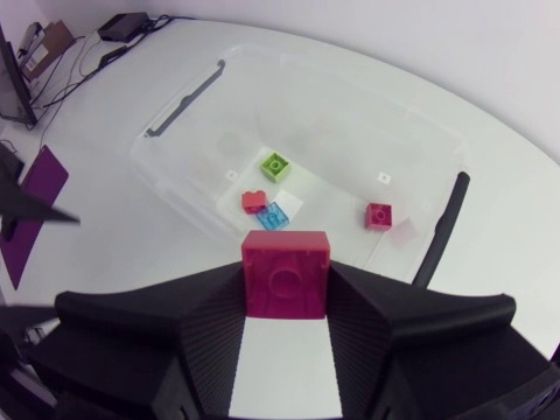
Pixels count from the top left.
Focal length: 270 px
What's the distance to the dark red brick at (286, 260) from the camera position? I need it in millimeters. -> 92 millimeters
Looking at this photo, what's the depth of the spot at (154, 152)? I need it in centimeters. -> 25.5 centimeters
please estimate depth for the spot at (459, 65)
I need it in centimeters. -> 36.6 centimeters
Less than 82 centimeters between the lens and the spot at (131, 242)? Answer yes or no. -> Yes
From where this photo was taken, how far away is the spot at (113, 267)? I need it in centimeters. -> 37.6 centimeters
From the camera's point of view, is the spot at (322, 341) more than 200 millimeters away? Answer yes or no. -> Yes
